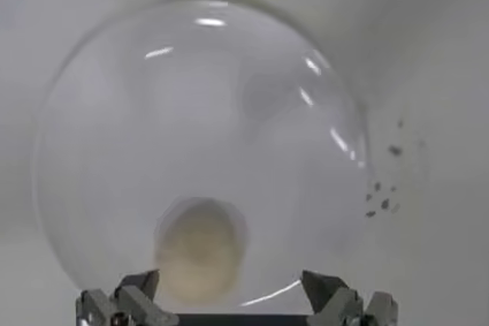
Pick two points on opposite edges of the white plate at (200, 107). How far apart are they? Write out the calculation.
Actual size ≈ 31.9 cm
Opposite edges: (37, 147), (365, 163)
Size in pixels = √((365 - 37)² + (163 - 147)²) = 328 px
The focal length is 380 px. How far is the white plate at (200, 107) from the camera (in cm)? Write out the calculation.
Distance from the camera = focal length · actual size / size in pixels = 380 · 31.9 / 328 = 37.0 cm
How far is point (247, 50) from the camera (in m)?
0.359
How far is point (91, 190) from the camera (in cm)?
36.0
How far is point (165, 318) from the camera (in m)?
0.150
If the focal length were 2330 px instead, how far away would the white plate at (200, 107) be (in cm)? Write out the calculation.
Distance from the camera = focal length · actual size / size in pixels = 2330 · 31.9 / 328 = 226.6 cm
